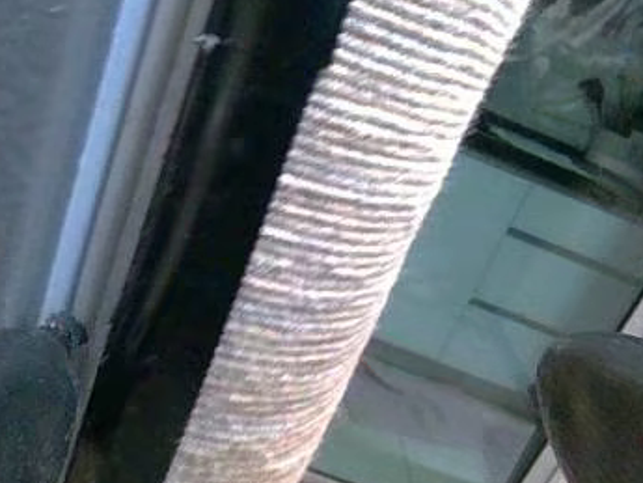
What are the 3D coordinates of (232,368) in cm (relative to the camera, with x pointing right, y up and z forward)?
(-1.1, -1.6, 9.3)

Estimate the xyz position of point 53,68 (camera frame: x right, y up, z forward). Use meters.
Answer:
(-0.031, 0.020, 0.088)

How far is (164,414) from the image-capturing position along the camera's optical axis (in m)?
0.09

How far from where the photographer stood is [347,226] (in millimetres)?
90

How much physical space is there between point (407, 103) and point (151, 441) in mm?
52

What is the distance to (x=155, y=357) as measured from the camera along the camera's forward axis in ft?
0.30

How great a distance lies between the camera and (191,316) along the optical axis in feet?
0.29

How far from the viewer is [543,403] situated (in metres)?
0.10

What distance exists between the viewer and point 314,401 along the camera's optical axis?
104 millimetres

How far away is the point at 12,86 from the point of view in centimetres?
8.8

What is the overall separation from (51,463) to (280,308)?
3.4 cm

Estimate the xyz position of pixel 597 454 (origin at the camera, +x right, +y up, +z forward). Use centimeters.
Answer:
(3.2, -2.5, 9.0)

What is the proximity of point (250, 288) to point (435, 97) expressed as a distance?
30 mm

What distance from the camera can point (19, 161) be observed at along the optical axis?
9.2 cm

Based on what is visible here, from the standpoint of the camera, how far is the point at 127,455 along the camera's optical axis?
9.5 cm

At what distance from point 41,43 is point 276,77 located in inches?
1.15

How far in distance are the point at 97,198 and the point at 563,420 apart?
0.07 m
